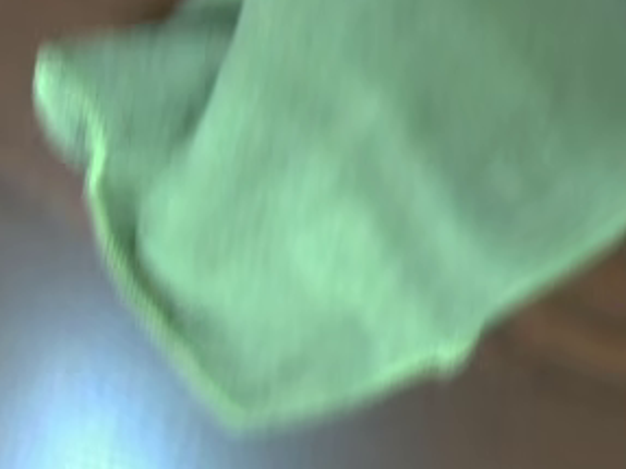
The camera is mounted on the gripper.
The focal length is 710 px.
The depth of the point at (129,321) is 25.7 cm.
The camera sees the point at (234,206) at a depth of 23.7 cm.
In camera coordinates, the point at (426,35) has a depth of 22.0 cm.
Comparing the point at (402,57) and the point at (217,380), the more distant object is the point at (217,380).
The scene depth at the point at (280,79) is 22.7 cm.
The point at (513,46) lies at roughly 21.9 cm from the camera.
The straight-line distance between the point at (280,79) and the point at (513,46) is 7.3 cm.
